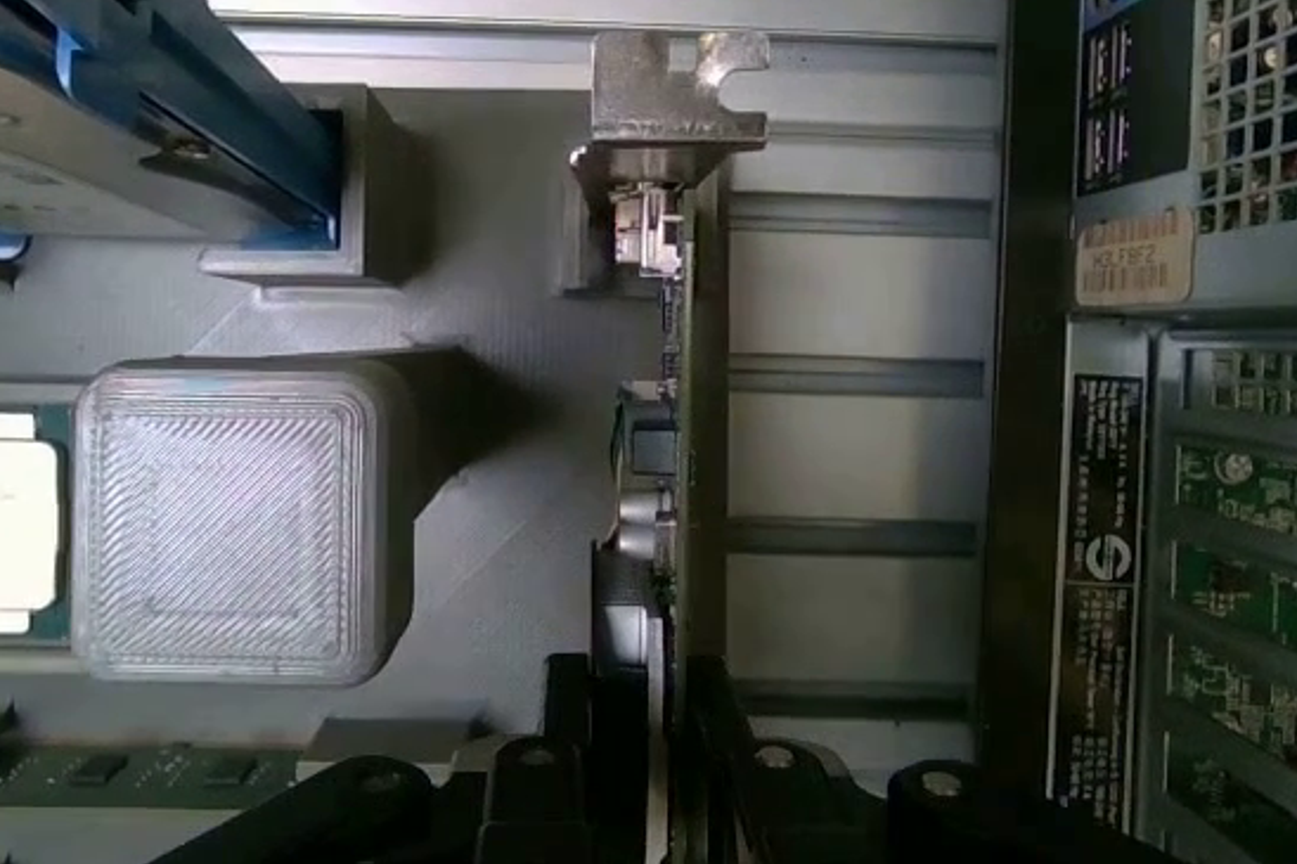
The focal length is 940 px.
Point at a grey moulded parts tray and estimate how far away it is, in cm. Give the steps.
Pixel: (249, 491)
Endpoints: (77, 510), (413, 519)
Size in pixels = sqrt((413 - 77)^2 + (519 - 510)^2) = 336 px
Physical size ≈ 2.8 cm
Distance from the camera = focal length * physical size / size in pixels = 940 * 2.8 / 336 = 7.8 cm
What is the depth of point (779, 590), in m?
0.22
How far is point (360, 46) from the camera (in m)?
0.23
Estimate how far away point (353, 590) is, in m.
0.08
